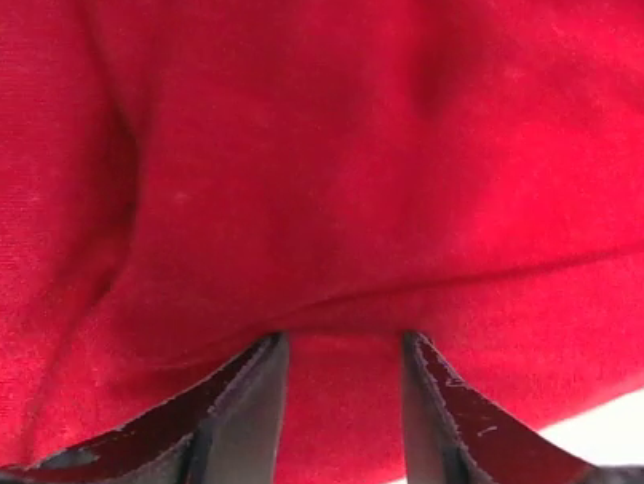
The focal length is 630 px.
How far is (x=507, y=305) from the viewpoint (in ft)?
0.512

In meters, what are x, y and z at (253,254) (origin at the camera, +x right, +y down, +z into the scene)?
(-0.015, 0.003, 0.136)

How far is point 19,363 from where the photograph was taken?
0.466 feet

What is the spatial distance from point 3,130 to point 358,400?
4.00 inches

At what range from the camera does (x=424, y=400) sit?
3.99 inches

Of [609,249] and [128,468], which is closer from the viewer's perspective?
[128,468]

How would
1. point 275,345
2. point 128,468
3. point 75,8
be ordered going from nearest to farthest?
1. point 128,468
2. point 75,8
3. point 275,345

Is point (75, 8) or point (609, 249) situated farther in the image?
point (609, 249)

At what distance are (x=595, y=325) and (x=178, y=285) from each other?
11.2 centimetres

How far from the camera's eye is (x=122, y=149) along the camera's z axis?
5.16 inches

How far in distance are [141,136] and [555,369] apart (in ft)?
0.412

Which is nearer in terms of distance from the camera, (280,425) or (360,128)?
(360,128)

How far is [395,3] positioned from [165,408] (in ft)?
0.275

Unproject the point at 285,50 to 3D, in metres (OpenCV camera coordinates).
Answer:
(-0.007, -0.036, 0.121)

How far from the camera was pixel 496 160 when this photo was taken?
13.7 cm

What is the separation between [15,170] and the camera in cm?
12.5

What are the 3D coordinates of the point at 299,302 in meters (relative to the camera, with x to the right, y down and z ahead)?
(-0.005, 0.014, 0.146)

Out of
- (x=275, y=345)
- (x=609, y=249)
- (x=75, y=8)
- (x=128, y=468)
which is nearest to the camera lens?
(x=128, y=468)

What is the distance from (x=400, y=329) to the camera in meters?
0.157

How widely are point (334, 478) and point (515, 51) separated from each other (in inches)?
4.68

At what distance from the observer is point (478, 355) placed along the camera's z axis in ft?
0.540

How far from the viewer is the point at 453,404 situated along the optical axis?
0.094 m
